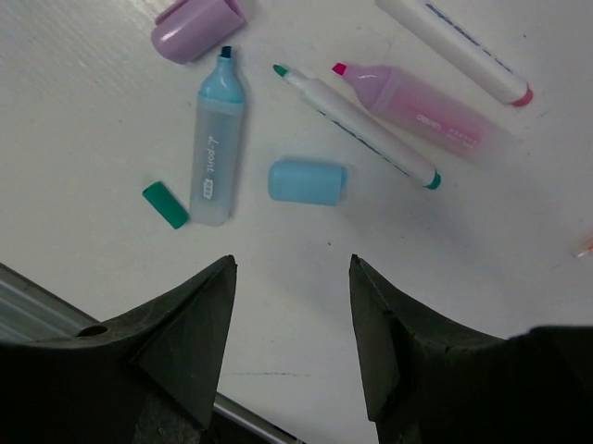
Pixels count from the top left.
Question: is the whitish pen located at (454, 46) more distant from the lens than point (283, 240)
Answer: no

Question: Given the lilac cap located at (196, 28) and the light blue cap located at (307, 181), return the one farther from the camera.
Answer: That's the light blue cap.

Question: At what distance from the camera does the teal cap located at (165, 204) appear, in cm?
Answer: The camera is 22.3 centimeters from the teal cap located at (165, 204).

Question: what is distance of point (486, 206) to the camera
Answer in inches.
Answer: Roughly 8.8 inches.

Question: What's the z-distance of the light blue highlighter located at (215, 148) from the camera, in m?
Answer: Around 0.196 meters.

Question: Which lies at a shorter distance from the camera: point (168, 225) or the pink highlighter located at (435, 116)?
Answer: The pink highlighter located at (435, 116) sits closer.

